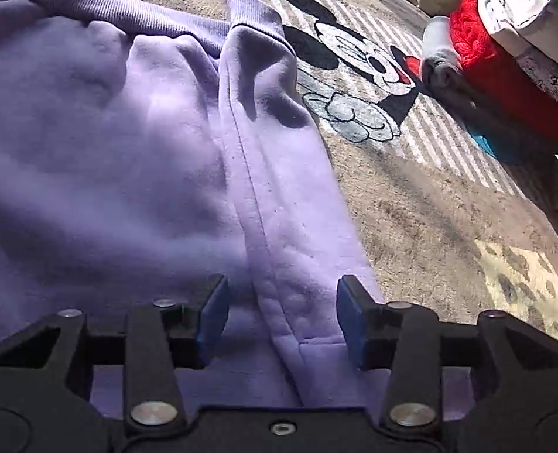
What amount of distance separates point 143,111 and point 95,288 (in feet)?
0.37

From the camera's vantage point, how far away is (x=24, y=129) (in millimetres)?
180

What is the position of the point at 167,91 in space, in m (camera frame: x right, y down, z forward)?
(-0.065, -0.078, 0.239)

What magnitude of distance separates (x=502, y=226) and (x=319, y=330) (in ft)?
0.86

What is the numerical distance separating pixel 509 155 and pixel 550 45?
0.15 metres

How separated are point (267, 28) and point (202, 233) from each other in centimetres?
16.0

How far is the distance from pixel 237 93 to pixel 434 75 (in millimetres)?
298

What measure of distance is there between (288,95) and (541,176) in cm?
41.3

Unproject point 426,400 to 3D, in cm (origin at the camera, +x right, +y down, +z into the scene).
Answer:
(2.4, 2.9, 6.5)

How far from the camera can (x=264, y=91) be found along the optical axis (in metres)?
0.26

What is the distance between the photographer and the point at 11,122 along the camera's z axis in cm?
17.7

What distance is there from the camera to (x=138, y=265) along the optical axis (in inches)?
6.68

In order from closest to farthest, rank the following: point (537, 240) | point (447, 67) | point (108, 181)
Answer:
point (108, 181) < point (537, 240) < point (447, 67)

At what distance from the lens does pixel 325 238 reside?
22.0 centimetres

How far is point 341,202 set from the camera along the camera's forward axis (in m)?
0.24

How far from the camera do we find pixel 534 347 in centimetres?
7.5

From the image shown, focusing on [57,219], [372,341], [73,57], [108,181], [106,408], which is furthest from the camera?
[73,57]

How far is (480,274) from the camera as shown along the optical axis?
302 millimetres

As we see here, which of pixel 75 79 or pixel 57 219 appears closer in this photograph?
pixel 57 219

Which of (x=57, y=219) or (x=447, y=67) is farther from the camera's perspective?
(x=447, y=67)

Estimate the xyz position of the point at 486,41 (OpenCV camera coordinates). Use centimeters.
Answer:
(23.4, -20.2, 41.7)

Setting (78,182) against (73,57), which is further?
(73,57)

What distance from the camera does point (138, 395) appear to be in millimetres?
66
